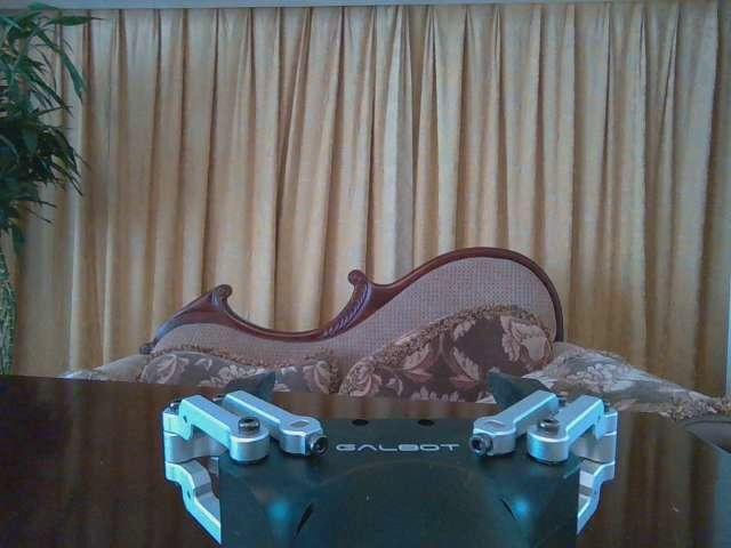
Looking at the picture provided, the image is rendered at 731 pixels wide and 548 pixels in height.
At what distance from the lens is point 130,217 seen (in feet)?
7.953

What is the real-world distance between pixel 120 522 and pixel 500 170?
229.9cm

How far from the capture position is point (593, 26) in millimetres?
2252

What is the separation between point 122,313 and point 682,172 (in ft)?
9.900

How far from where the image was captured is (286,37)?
2.341 metres

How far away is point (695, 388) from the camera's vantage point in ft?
7.290

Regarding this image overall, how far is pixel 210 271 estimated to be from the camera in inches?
94.98

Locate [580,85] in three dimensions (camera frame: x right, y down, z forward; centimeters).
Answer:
(112.1, -98.0, 225.8)

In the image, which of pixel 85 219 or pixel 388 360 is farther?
pixel 85 219

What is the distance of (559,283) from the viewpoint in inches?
88.46

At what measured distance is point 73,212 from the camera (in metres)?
2.421

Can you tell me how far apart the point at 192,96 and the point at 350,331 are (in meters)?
1.585

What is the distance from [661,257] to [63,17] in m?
2.988

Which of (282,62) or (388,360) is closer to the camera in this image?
(388,360)

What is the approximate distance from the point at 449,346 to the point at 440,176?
111.0cm

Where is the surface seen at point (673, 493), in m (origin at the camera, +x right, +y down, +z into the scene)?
(0.266, 0.185, 0.377)

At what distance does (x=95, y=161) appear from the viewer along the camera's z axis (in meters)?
2.426

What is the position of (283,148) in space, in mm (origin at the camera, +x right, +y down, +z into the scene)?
(-404, -676, 2352)

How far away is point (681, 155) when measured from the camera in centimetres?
223.8

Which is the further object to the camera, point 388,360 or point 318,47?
point 318,47

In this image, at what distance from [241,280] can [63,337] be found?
1061 millimetres
